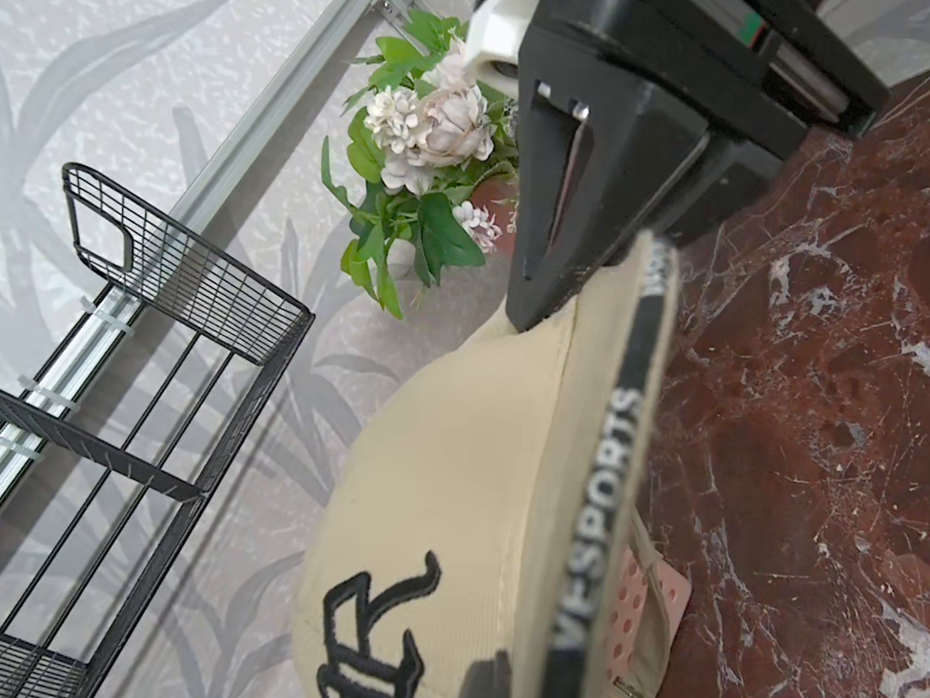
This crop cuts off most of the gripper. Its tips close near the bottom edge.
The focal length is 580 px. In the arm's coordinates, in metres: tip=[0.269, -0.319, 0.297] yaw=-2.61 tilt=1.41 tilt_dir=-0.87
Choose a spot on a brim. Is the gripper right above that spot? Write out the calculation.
Brim: pixel (589, 477)
Spot straight below the gripper: below the picture
Error right in the picture ≈ 0.033 m
Error up in the picture ≈ 0.011 m
Picture right, in the arm's axes = (cos(yaw), sin(yaw)) = (cos(-2.61), sin(-2.61)) = (-0.862, -0.507)
Picture up, in the arm's axes = (-sin(yaw), cos(yaw)) = (0.507, -0.862)
Move = error right × picture right + error up × picture up = 0.033 × (-0.862, -0.507) + 0.011 × (0.507, -0.862) = (-0.023, -0.026) m
Target = tip + move = (0.269, -0.319) + (-0.023, -0.026) = (0.246, -0.345) m
Length of the move = √((-0.023)² + (-0.026)²) = 0.035 m
Lined up (within 0.02 m)? 0.035 ≥ 0.02, so no
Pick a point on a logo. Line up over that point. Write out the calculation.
Logo: pixel (372, 684)
Spot straight below the gripper: below the picture
Error right in the picture ≈ -0.051 m
Error up in the picture ≈ 0.017 m
Picture right, in the arm's axes = (cos(yaw), sin(yaw)) = (cos(-2.61), sin(-2.61)) = (-0.862, -0.507)
Picture up, in the arm's axes = (-sin(yaw), cos(yaw)) = (0.507, -0.862)
Move = error right × picture right + error up × picture up = -0.051 × (-0.862, -0.507) + 0.017 × (0.507, -0.862) = (0.053, 0.011) m
Target = tip + move = (0.269, -0.319) + (0.053, 0.011) = (0.322, -0.308) m
Length of the move = √(0.053² + 0.011²) = 0.054 m
Already lined up (within 0.02 m)? 0.054 ≥ 0.02, so no
